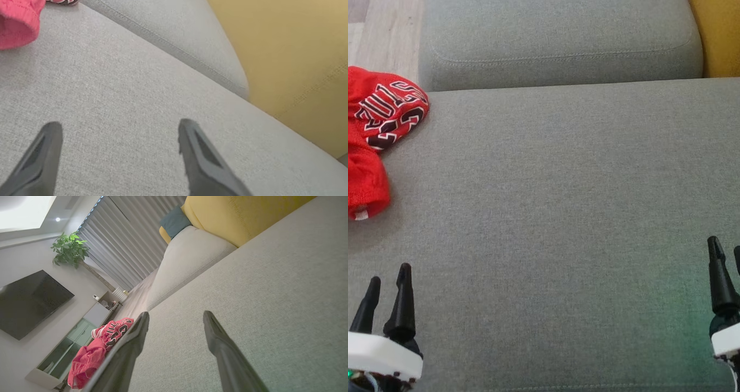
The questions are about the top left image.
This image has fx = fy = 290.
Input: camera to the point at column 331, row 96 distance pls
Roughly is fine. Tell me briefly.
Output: It's about 760 millimetres away.
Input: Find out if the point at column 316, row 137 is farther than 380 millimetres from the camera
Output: Yes
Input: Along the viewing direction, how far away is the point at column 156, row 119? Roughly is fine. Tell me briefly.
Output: The depth is 318 millimetres.
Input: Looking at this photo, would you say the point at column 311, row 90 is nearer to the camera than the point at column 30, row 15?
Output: No
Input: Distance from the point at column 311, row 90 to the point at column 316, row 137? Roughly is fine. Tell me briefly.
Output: approx 146 millimetres
